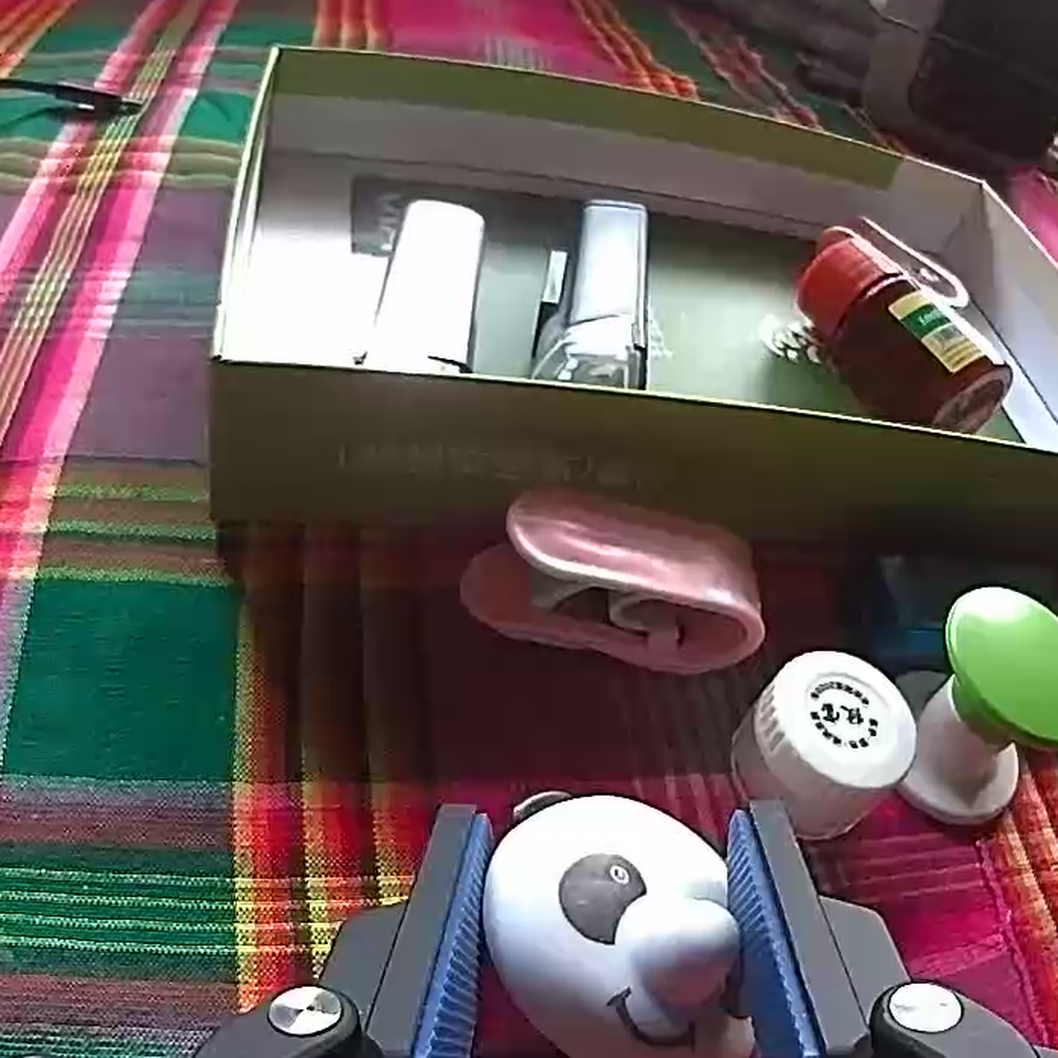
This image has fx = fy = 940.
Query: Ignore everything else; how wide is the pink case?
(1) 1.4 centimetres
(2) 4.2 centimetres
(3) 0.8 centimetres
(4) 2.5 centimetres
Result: (4)
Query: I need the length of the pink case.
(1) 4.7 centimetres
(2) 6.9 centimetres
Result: (1)
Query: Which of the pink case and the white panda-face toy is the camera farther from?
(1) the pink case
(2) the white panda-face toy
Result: (1)
